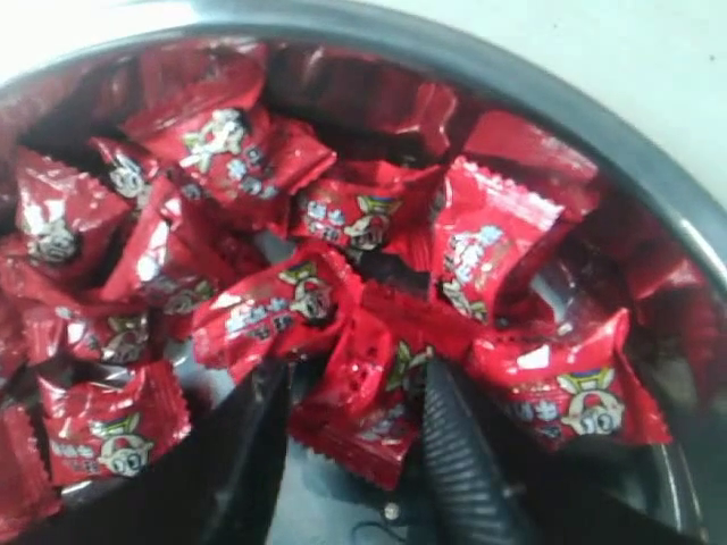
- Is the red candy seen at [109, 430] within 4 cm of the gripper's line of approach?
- no
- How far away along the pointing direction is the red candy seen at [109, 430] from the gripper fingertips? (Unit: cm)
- Around 0.5 cm forward.
